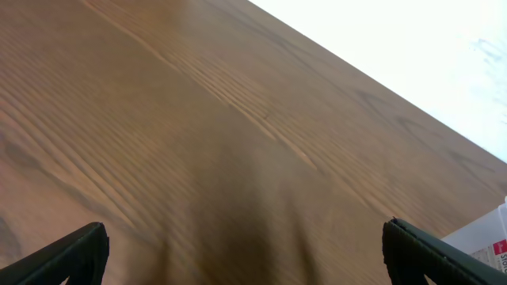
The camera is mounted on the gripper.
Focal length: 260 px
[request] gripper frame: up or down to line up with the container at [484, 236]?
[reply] Down.
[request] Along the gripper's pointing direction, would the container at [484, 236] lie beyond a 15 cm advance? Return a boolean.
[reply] False
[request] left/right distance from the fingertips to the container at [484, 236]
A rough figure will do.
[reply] Right by 22 cm.
